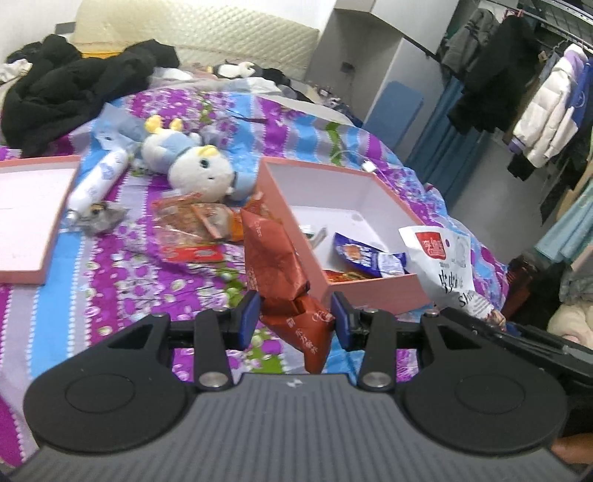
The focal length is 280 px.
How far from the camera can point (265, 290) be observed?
15.1 centimetres

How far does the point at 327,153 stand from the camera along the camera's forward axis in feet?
3.102

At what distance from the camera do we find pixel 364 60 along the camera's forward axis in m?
1.962

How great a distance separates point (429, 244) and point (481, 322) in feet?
0.254

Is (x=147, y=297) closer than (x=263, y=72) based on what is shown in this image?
Yes

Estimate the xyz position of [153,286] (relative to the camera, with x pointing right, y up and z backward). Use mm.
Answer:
(-213, -80, -370)

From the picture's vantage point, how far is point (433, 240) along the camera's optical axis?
0.212m

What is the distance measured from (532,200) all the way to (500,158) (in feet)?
1.527

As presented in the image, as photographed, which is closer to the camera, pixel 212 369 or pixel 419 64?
pixel 212 369

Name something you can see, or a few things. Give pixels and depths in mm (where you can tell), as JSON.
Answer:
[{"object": "white cylindrical bottle", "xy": [98, 178], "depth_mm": 427}, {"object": "white-and-blue plush toy", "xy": [193, 159], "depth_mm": 501}, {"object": "brown foil snack packet", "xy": [276, 260], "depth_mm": 156}, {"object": "pink box lid", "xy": [26, 218]}, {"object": "blue snack packet", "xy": [366, 256], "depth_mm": 568}, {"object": "bed", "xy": [111, 281], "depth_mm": 342}]

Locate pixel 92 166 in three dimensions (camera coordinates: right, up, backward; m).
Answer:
(-0.479, 0.157, -0.511)

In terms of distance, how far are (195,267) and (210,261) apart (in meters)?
0.040

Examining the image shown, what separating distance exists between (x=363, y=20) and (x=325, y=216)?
1989 millimetres

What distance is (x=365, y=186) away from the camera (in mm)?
702

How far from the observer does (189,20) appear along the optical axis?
1374mm

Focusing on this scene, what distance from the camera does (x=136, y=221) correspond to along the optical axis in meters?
0.448

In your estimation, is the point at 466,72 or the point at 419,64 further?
the point at 419,64

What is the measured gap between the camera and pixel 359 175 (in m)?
0.674
